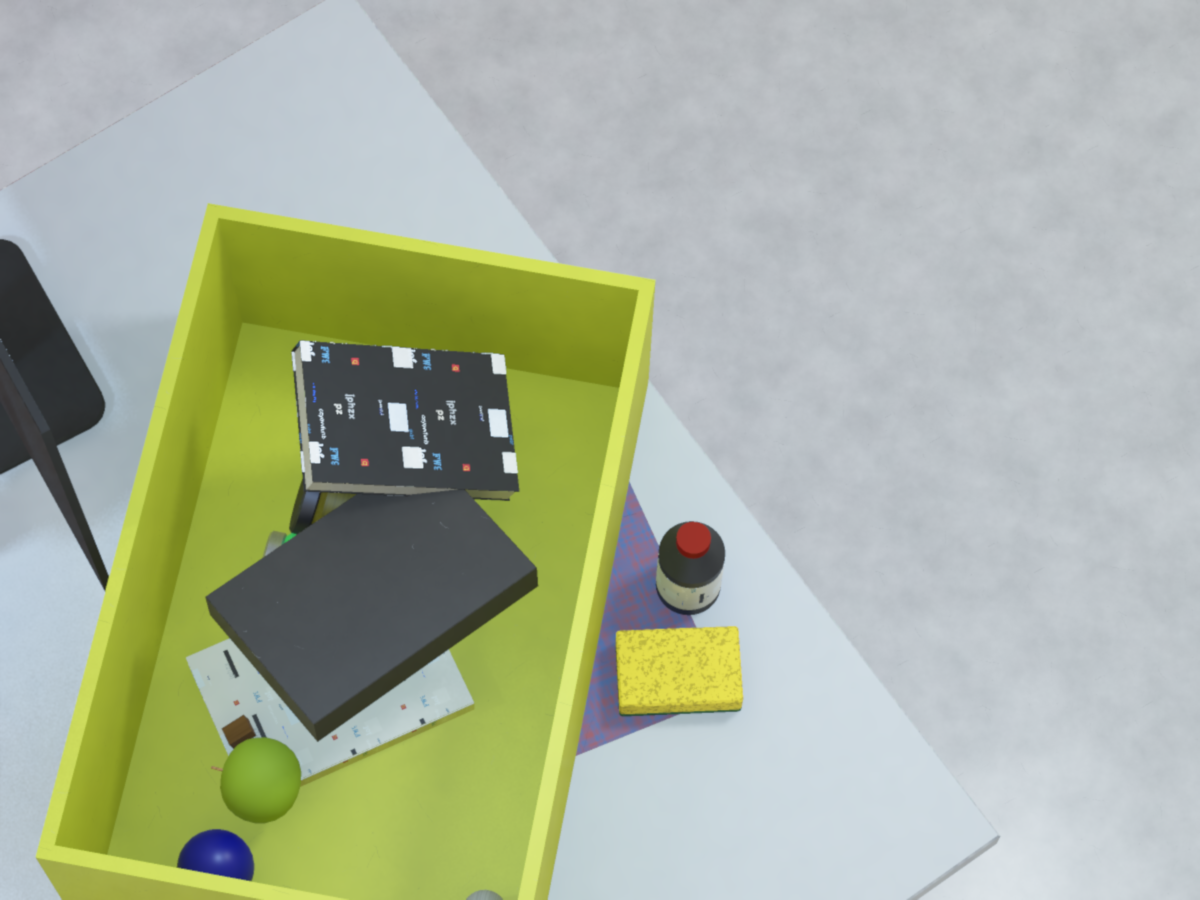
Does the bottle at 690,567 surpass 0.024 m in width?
yes
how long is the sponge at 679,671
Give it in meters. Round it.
0.1 m
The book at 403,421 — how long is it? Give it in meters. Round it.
0.2 m
